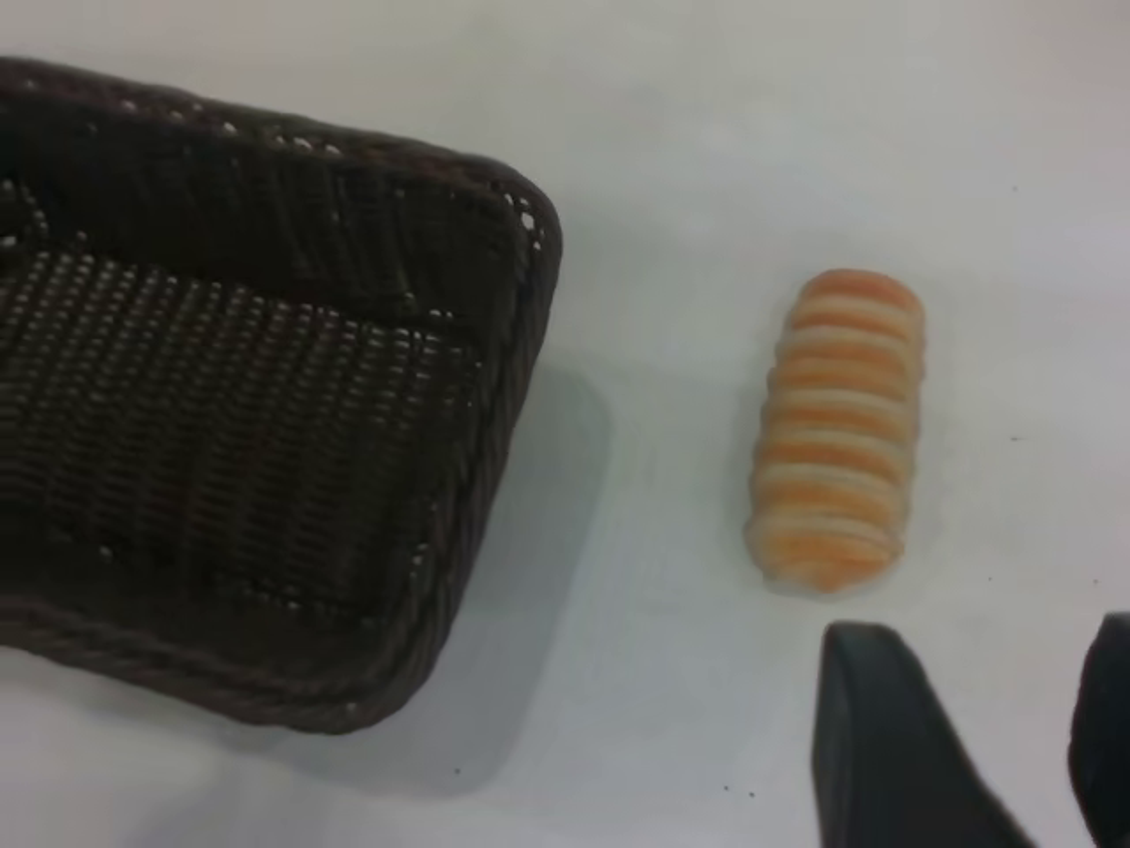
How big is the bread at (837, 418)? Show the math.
Real span: about 14.2 cm
Opposite edges: (818, 588), (854, 271)
Span in the image = sqrt((854 - 818)^2 + (588 - 271)^2) = 319 px
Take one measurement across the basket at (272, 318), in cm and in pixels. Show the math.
Real span: about 22.7 cm
Opposite edges: (167, 692), (289, 117)
Span in the image = sqrt((289 - 167)^2 + (692 - 117)^2) = 588 px
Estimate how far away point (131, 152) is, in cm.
46.5
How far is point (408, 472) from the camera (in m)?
0.478
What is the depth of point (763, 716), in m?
0.425
